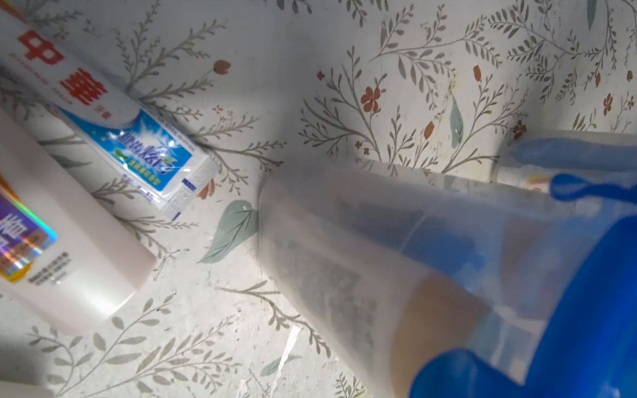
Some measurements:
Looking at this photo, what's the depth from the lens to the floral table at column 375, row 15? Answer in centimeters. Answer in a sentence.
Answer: Along the camera's viewing axis, the floral table at column 375, row 15 is 19.3 centimeters out.
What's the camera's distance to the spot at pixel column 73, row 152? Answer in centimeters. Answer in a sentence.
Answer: Along the camera's viewing axis, the spot at pixel column 73, row 152 is 14.0 centimeters out.
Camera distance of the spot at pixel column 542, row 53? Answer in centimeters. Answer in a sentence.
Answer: In camera coordinates, the spot at pixel column 542, row 53 has a depth of 26.8 centimeters.
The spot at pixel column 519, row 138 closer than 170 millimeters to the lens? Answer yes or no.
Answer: No.
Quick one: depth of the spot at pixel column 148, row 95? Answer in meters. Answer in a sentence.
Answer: Seen from the camera, the spot at pixel column 148, row 95 lies at a depth of 0.149 meters.
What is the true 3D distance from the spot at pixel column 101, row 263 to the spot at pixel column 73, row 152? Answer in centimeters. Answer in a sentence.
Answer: Going straight from the spot at pixel column 101, row 263 to the spot at pixel column 73, row 152 covers 4.1 centimeters.
